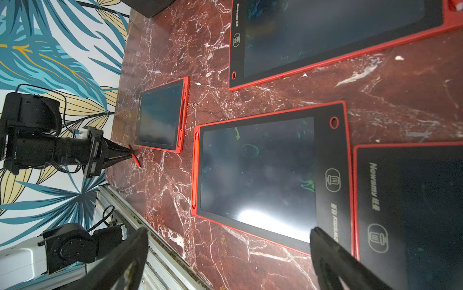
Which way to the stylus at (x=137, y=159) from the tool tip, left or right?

Left

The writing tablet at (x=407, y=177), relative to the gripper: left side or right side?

Right

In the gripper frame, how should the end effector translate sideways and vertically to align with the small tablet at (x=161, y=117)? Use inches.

Left by 6.1 inches, down by 1.2 inches

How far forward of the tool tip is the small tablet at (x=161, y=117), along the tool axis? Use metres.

~0.295 metres

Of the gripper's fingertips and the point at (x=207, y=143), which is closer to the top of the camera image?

The point at (x=207, y=143)

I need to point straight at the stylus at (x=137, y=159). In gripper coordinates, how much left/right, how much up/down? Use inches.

Left by 9.7 inches, down by 5.8 inches

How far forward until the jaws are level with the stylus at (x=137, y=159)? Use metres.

~0.311 metres

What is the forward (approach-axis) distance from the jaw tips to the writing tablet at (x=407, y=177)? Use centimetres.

~4.1 centimetres

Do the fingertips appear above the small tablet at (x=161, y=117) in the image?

No

